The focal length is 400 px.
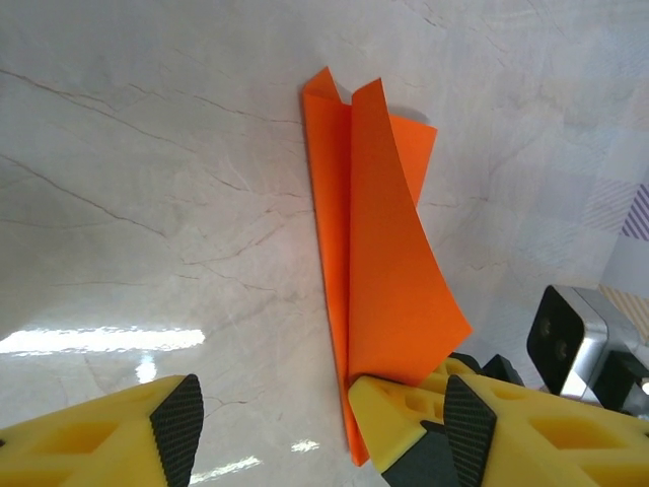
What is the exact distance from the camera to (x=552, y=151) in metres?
0.312

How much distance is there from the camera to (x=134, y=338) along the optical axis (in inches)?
4.90

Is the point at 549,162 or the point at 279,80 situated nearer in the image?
the point at 279,80

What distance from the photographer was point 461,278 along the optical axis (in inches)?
10.65

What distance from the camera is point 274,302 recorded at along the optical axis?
16.0 centimetres

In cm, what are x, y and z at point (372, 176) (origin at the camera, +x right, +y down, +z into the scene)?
(1.9, -2.4, 14.2)

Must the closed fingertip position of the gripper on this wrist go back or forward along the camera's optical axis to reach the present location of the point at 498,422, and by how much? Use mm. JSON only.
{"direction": "back", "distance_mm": 26}

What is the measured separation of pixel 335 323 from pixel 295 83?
107 millimetres

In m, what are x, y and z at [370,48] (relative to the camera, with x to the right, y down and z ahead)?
(0.020, -0.076, 0.153)

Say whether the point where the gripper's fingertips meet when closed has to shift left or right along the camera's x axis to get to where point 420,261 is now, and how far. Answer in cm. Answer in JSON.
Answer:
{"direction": "right", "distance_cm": 3.6}

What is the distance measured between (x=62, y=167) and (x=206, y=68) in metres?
0.047

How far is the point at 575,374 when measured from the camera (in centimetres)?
17.1

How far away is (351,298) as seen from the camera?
0.584 feet

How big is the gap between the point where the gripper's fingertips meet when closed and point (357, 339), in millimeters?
95

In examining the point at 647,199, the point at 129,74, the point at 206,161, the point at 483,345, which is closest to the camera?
the point at 129,74

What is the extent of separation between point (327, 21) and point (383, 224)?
73 mm

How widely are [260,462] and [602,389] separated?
153 millimetres

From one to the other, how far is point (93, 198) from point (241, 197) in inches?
1.79

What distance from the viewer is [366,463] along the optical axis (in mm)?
259

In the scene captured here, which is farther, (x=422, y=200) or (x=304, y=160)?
(x=422, y=200)

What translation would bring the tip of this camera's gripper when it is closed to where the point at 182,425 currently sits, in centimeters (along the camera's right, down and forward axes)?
(-2.9, 0.2, -1.1)

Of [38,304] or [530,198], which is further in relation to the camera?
[530,198]

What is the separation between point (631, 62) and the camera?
380mm

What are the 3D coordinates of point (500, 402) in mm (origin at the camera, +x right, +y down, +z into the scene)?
(34, 29, 73)

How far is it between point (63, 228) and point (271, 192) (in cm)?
6.5

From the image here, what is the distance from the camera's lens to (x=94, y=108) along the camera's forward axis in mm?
99

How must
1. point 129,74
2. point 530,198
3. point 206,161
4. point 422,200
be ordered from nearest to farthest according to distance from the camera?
point 129,74
point 206,161
point 422,200
point 530,198
